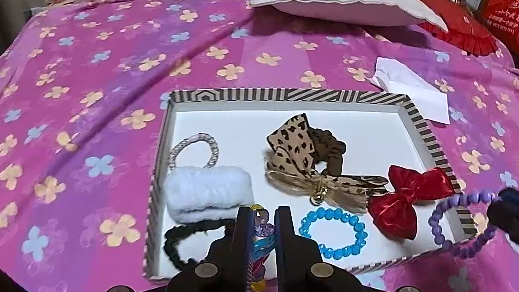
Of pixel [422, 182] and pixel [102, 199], pixel [102, 199] is lower.
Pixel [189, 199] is 4 cm above the table.
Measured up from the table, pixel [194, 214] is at 3 cm.
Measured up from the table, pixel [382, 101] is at 2 cm.
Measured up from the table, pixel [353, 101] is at 2 cm.
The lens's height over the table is 26 cm.
